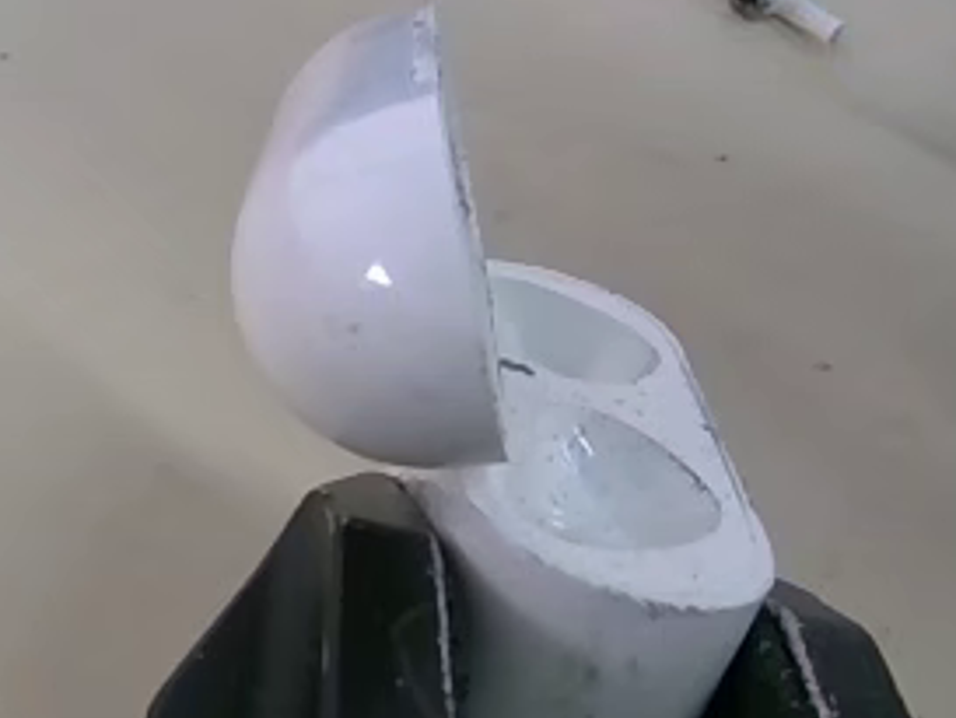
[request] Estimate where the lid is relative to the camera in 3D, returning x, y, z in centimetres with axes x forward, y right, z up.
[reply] [7.0, -0.3, 1.2]
